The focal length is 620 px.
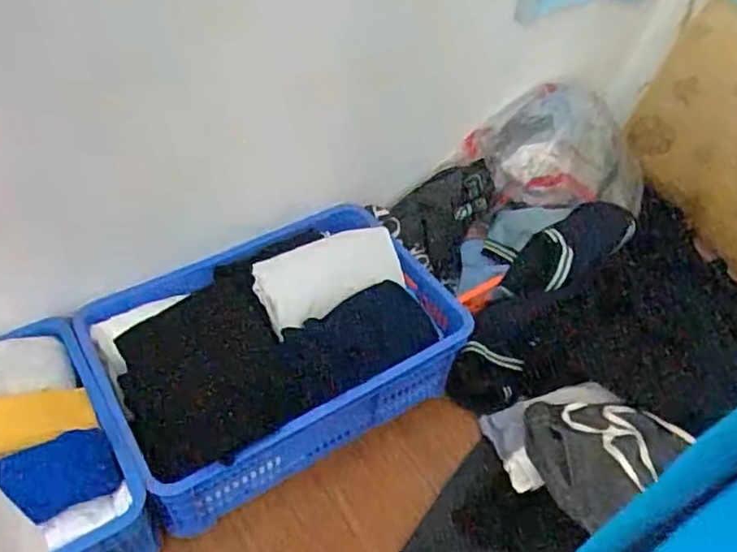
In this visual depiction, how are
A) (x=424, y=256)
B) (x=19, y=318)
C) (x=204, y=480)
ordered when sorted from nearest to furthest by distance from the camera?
1. (x=204, y=480)
2. (x=19, y=318)
3. (x=424, y=256)

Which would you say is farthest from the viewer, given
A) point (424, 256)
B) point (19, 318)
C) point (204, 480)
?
point (424, 256)

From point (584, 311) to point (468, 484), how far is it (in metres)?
0.407

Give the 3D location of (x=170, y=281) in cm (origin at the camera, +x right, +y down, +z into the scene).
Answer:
(-36.3, 1.0, 112.2)

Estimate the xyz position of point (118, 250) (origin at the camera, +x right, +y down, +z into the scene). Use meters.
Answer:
(-0.424, -0.043, 1.031)

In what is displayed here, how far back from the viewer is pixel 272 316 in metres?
1.109

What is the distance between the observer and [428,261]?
4.561ft

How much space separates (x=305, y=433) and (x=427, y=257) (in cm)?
54.7

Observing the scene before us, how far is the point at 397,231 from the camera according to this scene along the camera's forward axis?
1.373 meters

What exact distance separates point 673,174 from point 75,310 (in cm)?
127.9

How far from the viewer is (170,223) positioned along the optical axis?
103.2 centimetres

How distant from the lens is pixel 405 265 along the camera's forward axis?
3.948ft

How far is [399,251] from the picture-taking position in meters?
1.222

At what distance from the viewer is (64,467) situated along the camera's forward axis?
84.7 centimetres

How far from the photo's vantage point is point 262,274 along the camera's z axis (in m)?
1.122

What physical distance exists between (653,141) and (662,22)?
0.845ft

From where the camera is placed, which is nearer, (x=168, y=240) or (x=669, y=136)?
(x=168, y=240)

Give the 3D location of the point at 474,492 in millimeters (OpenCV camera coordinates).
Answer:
(184, 380, 1111)

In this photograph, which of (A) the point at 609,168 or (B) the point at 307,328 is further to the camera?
(A) the point at 609,168

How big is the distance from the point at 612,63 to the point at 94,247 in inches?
48.60

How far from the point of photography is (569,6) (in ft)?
4.315

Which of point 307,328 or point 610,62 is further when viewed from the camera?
point 610,62

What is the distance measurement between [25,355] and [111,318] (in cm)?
14.7
